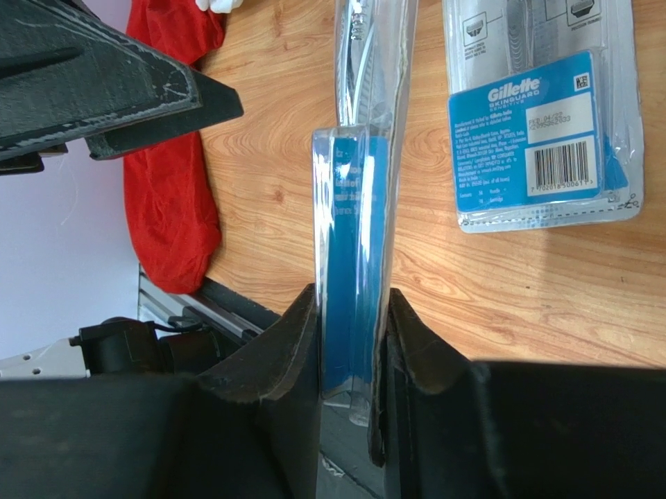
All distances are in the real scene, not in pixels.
Input: What's the distance between pixel (x=369, y=339) and pixel (x=430, y=261)?
Output: 7.7 inches
Input: Roughly how far is pixel (x=143, y=171) from pixel (x=449, y=120) in the actual scene?
Output: 22.3 inches
Input: How much farther into the scene does pixel (x=90, y=217) lie than pixel (x=369, y=339)?
Output: 23.5 inches
Input: I want to know how far pixel (x=101, y=285) is from the camera.
Output: 29.1 inches
Input: Now find how far pixel (x=101, y=285) is from pixel (x=90, y=217).
Output: 4.5 inches
Input: Would you say pixel (x=449, y=120) or pixel (x=143, y=171) is farther from the camera?
Output: pixel (x=143, y=171)
